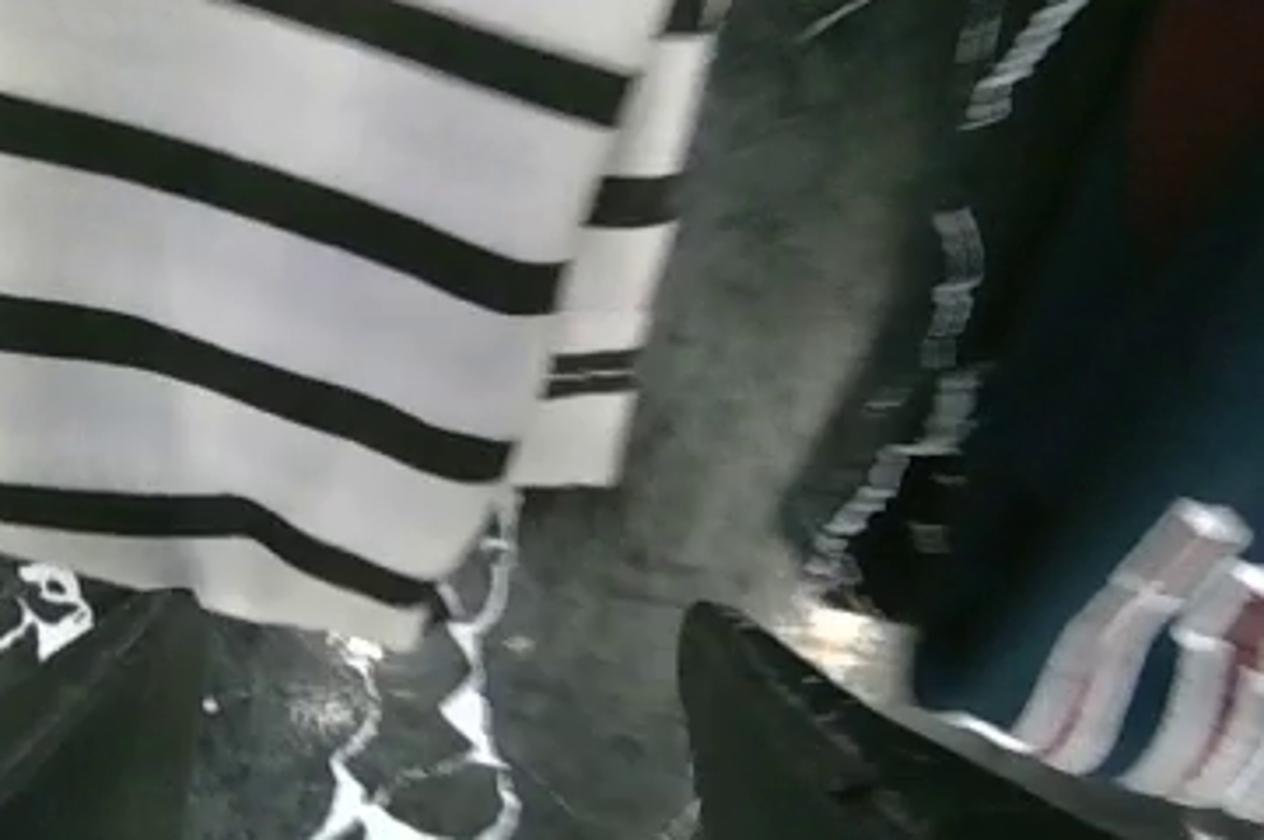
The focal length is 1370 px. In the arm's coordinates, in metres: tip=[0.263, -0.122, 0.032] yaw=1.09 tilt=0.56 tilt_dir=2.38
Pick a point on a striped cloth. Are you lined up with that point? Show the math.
Striped cloth: pixel (68, 89)
Spot straight below the gripper: (431, 622)
Error right in the picture: about -0.035 m
Error up in the picture: about 0.058 m
Picture right, in the arm's axes = (cos(yaw), sin(yaw)) = (cos(1.09), sin(1.09)) = (0.462, 0.887)
Picture up, in the arm's axes = (-sin(yaw), cos(yaw)) = (-0.887, 0.462)
Move = error right * picture right + error up * picture up = -0.035 * (0.462, 0.887) + 0.058 * (-0.887, 0.462) = (-0.068, -0.004) m
New position = tip + move = (0.263, -0.122) + (-0.068, -0.004) = (0.195, -0.126) m
Length of the move = sqrt((-0.068)^2 + (-0.004)^2) = 0.068 m
Lined up (within 0.02 m)? 0.068 >= 0.02, so no
